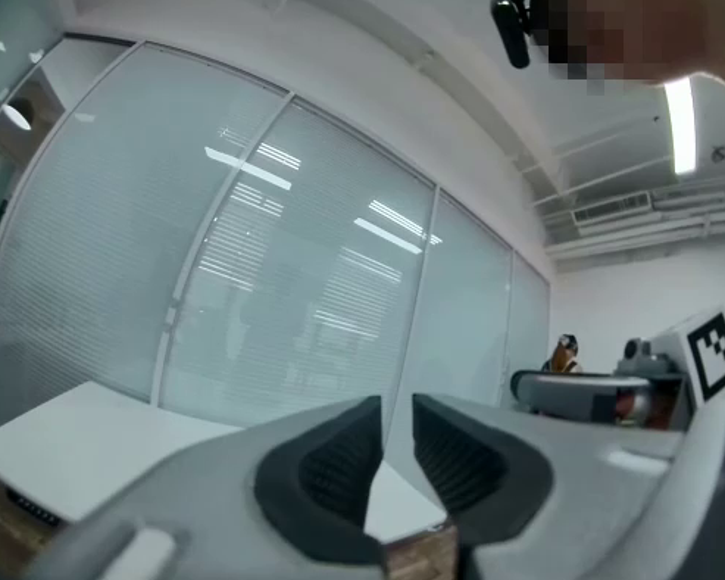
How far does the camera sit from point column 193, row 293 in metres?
0.824
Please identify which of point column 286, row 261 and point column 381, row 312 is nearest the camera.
point column 286, row 261
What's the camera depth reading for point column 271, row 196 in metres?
1.004
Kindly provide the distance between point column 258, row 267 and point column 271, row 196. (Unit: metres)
0.352
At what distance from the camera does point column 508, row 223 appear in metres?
1.991
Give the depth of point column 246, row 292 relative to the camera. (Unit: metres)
0.932
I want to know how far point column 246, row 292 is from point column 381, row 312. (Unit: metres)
0.705
